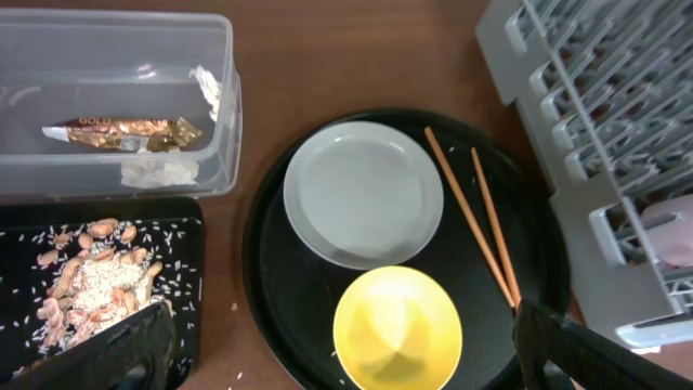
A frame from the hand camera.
Is the gold-brown foil wrapper right of the gripper or left of it?
Left!

The gripper must shift which way to line up with the plate @ (362, 180), left or right?
It's right for the plate @ (362, 180).

How far is the round black tray @ (297, 285) displaced sideways from the gripper fingers?
5.4 cm to the left to line up with the round black tray @ (297, 285).

